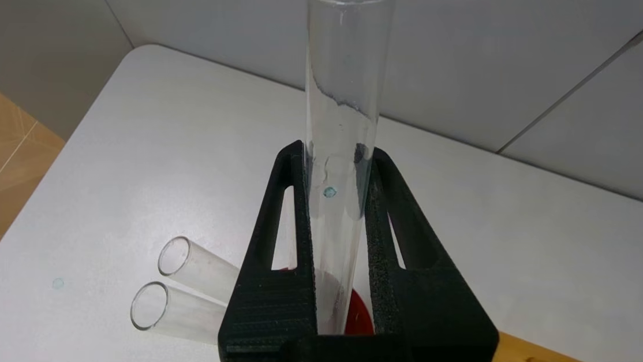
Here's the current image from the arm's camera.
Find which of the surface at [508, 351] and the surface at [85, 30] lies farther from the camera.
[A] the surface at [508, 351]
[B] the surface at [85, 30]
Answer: [B] the surface at [85, 30]
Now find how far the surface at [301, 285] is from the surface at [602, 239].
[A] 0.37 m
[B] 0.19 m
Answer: [A] 0.37 m
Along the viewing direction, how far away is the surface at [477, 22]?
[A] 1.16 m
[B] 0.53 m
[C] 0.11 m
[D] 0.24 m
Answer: [D] 0.24 m
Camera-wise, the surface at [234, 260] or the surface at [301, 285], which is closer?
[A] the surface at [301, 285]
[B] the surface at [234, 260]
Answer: [A] the surface at [301, 285]
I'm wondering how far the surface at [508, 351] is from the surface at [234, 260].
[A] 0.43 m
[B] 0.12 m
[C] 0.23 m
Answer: [C] 0.23 m
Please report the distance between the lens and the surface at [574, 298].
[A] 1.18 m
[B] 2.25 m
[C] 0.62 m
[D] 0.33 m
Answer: [D] 0.33 m
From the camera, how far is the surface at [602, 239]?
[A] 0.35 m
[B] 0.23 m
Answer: [A] 0.35 m
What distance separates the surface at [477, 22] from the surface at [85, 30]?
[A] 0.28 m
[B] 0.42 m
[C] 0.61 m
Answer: [B] 0.42 m
